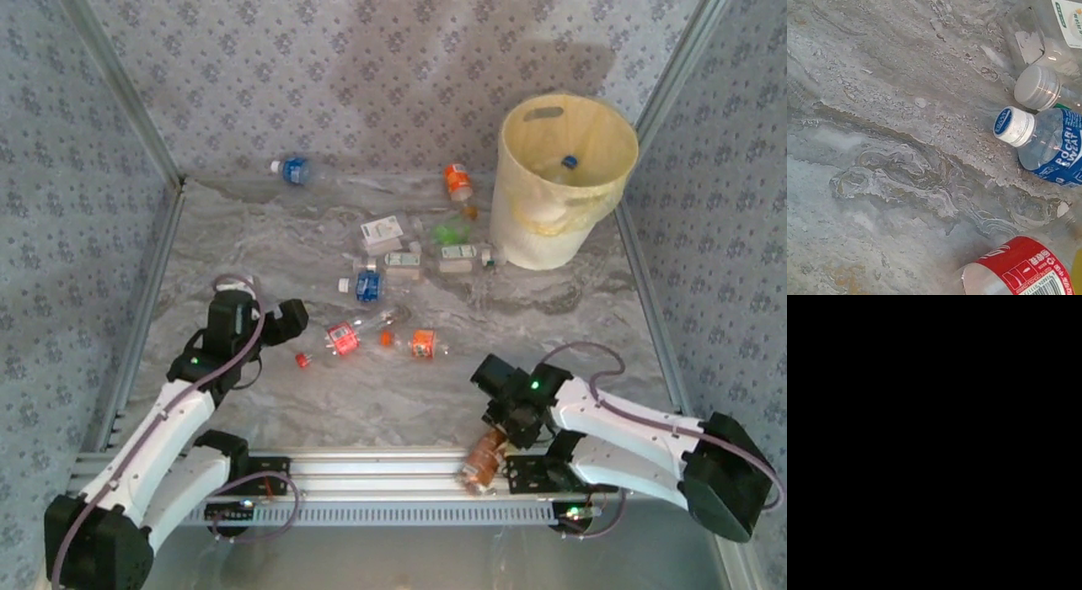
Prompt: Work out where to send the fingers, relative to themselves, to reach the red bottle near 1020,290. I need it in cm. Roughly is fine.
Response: 6 cm right, 8 cm down, 6 cm forward

